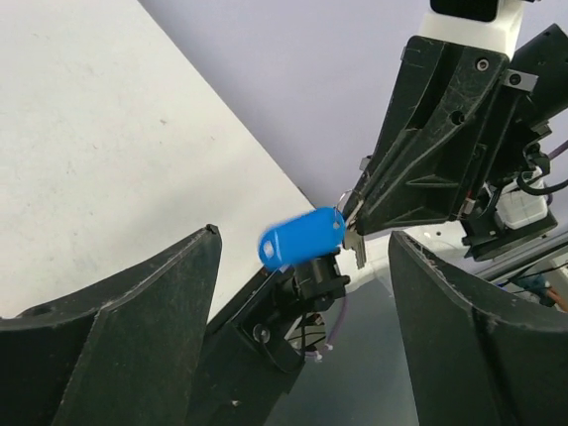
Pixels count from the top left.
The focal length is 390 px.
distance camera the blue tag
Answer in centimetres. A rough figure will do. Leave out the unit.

18

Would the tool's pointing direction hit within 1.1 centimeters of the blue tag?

no

